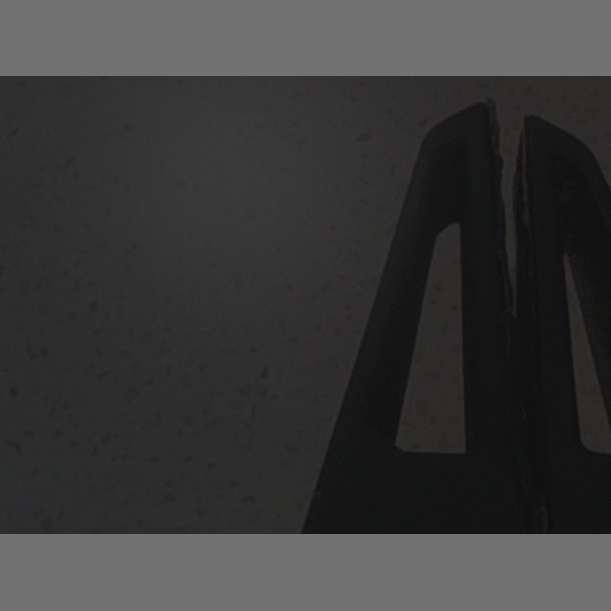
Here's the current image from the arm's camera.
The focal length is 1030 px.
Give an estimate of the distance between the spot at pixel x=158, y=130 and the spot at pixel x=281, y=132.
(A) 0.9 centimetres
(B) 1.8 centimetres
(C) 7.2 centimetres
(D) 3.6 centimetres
(D)

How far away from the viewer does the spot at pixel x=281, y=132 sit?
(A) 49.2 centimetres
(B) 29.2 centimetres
(B)

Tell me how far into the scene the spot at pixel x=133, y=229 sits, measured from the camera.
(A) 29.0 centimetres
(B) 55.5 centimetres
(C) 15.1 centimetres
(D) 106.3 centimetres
(A)

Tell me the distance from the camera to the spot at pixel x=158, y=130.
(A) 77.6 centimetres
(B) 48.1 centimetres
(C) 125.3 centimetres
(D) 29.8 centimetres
(D)

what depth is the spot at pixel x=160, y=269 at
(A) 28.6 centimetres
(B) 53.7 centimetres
(A)

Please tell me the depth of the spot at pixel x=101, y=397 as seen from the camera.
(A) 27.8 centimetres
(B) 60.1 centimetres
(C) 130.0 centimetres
(A)

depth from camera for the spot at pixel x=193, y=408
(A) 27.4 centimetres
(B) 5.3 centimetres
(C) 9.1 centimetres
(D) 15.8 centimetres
(A)

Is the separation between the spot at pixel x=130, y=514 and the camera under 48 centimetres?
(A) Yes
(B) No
(A)

